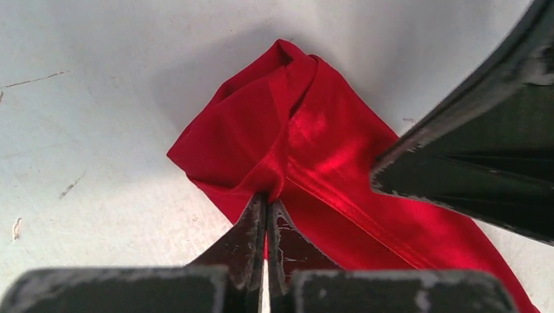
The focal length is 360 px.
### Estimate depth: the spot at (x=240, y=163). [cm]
14.1 centimeters.

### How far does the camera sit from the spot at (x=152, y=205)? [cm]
17.5 centimeters.

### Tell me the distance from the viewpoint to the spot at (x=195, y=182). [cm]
15.0 centimeters.

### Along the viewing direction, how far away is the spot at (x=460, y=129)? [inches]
5.1 inches.

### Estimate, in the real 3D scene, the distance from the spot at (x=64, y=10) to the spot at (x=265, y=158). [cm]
10.5 centimeters.

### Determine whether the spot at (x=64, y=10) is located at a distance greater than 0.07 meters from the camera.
Yes.

